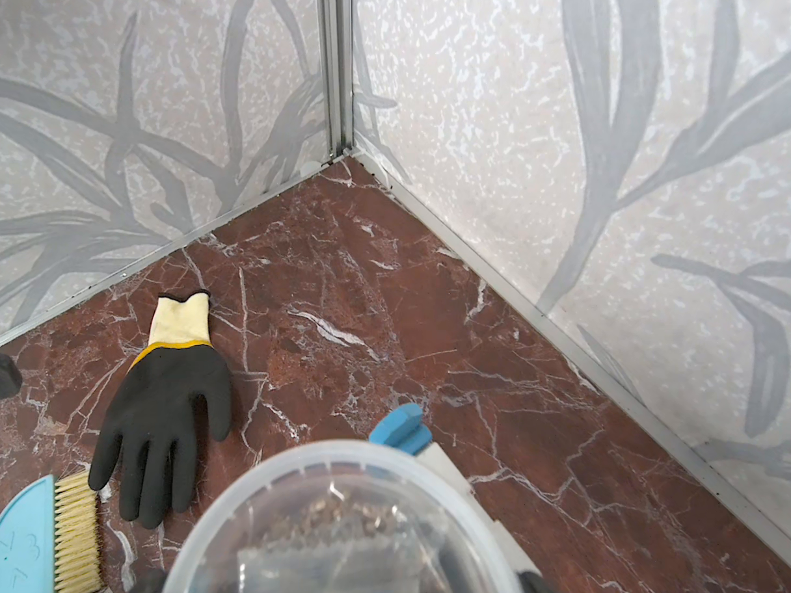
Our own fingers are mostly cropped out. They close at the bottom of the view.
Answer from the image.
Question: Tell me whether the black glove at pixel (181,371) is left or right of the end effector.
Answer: Left, no doubt.

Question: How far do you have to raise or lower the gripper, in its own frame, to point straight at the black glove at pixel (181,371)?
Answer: Move the gripper 15.2 centimeters down.

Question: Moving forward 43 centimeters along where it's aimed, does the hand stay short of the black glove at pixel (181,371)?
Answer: no

